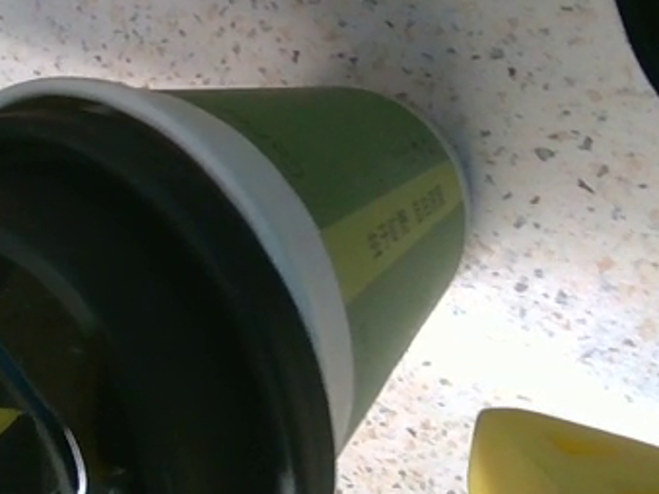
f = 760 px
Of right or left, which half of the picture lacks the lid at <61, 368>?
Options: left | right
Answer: right
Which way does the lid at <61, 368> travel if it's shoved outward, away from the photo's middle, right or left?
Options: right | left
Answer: left
